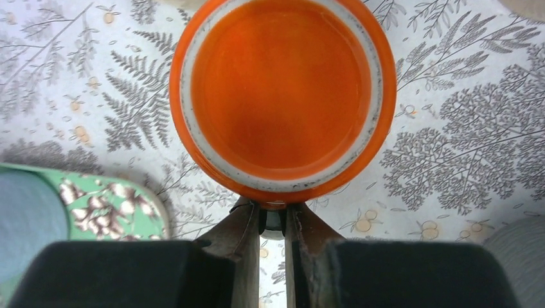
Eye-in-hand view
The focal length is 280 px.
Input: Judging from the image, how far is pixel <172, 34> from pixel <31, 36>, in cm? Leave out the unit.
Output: 14.5
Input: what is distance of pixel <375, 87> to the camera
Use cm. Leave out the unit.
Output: 9.0
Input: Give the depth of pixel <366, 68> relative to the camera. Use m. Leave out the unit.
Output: 0.090
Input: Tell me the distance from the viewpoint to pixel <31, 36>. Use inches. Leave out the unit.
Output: 9.8
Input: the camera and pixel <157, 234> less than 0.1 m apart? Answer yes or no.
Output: No.
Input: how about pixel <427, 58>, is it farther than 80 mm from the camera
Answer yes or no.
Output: Yes.
